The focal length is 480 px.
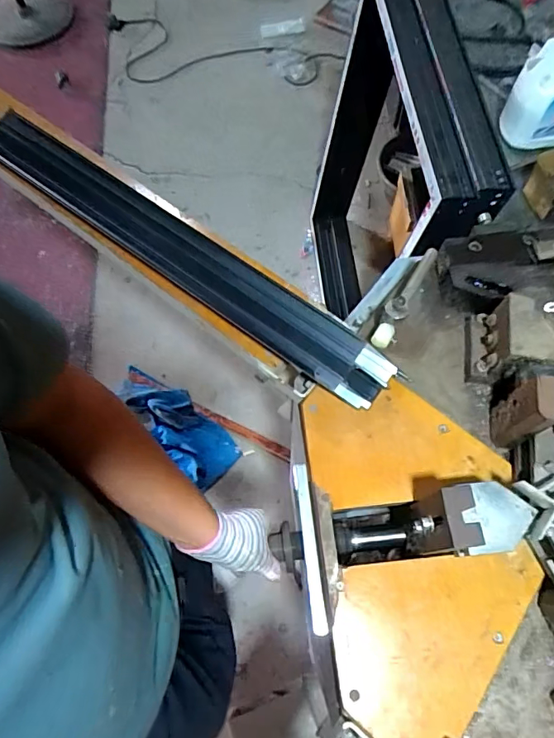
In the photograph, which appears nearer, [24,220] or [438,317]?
[438,317]

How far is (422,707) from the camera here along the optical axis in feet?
1.60

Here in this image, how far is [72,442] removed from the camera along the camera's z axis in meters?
0.47

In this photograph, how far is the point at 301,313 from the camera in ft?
1.98

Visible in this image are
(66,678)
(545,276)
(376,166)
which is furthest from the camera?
(376,166)

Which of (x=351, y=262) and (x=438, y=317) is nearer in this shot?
(x=438, y=317)

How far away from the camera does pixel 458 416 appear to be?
0.62m

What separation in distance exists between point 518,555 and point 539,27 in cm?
120.1

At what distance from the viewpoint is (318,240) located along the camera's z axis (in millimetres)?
2054

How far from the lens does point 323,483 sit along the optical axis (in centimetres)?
58.5

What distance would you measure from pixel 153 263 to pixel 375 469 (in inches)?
16.40

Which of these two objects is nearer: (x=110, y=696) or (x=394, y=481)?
(x=110, y=696)

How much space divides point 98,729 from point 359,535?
37.4 cm

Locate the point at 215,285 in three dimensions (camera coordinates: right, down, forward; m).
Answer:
(-0.083, -0.112, 0.653)

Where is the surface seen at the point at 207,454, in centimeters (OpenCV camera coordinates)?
(-21.7, 26.7, 151.4)

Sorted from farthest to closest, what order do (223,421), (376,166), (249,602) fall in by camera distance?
1. (376,166)
2. (223,421)
3. (249,602)

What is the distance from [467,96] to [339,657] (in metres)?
1.10

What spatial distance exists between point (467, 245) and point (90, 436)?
545 mm

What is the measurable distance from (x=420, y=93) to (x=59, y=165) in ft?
2.43

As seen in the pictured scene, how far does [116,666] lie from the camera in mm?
355

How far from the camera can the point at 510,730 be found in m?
0.48

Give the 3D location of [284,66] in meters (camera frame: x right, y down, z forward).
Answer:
(0.040, -1.544, 2.485)

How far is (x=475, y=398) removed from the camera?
2.076ft
